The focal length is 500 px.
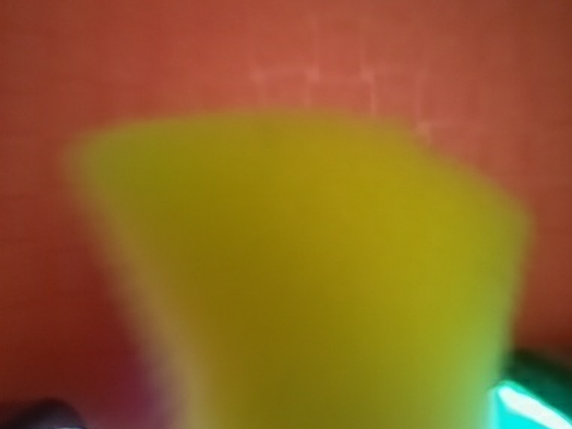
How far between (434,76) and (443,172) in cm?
1.7

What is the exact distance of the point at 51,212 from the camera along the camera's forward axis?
0.09 meters

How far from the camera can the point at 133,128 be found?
8.6cm

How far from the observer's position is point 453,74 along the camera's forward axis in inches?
3.47

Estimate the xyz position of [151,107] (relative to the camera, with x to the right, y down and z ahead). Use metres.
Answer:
(-0.023, -0.018, 0.086)

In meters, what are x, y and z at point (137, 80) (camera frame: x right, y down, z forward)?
(-0.025, -0.023, 0.087)

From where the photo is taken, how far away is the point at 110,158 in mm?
86

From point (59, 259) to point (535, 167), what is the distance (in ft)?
0.28

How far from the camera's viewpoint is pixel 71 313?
0.266 ft

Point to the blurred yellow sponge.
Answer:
(313, 336)

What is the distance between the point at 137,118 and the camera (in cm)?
8.6

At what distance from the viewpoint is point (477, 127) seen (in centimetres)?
8.8

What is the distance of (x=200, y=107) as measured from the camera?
87 mm

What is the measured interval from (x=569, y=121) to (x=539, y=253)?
0.98 inches
